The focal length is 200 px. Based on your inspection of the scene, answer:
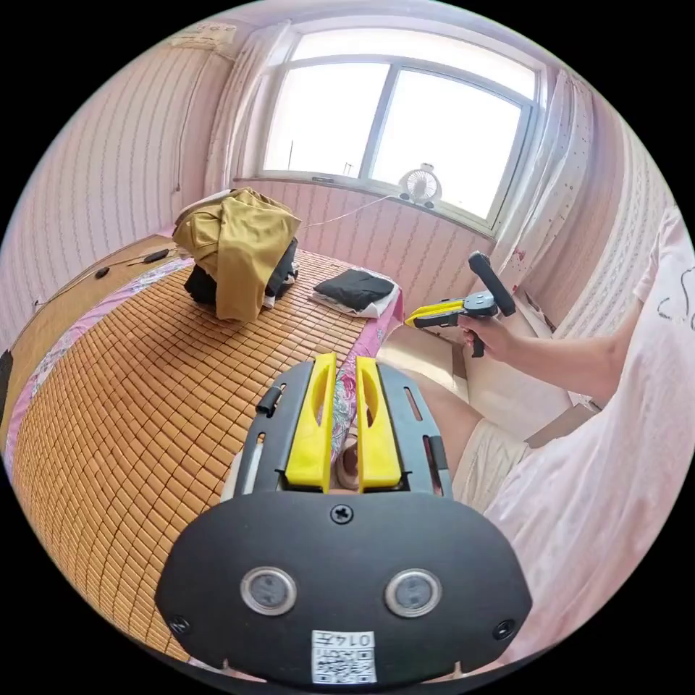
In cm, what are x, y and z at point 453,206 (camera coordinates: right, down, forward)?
(75.5, -107.1, 114.2)

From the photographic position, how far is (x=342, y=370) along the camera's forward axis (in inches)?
20.14

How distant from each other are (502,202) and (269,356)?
5.718ft

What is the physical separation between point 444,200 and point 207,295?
1595mm

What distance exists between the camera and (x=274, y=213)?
0.51 metres

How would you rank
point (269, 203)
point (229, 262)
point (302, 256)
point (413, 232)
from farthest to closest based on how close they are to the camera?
point (413, 232) > point (302, 256) > point (269, 203) > point (229, 262)

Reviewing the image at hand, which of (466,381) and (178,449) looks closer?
(178,449)

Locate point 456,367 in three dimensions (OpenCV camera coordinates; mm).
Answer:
(905, 115, 1597)

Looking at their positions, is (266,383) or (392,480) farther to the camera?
(266,383)

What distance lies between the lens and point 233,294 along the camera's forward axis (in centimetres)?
46.3

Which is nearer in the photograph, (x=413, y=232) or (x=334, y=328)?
(x=334, y=328)

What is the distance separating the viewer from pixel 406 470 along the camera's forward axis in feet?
0.20

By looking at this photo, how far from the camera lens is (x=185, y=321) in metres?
0.51

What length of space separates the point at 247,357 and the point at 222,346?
8.3cm

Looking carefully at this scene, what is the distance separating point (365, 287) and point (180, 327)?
660 mm

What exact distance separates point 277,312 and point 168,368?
36.3 cm

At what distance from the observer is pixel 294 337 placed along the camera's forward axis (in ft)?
1.82

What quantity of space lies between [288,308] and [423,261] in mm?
1209

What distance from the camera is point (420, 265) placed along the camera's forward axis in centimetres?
143.4

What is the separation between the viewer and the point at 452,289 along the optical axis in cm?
146.5

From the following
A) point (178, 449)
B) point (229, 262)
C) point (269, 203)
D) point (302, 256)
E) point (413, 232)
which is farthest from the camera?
point (413, 232)

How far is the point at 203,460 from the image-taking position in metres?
0.28

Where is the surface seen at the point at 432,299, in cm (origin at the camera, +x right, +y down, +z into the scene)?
(68.4, -45.1, 157.7)
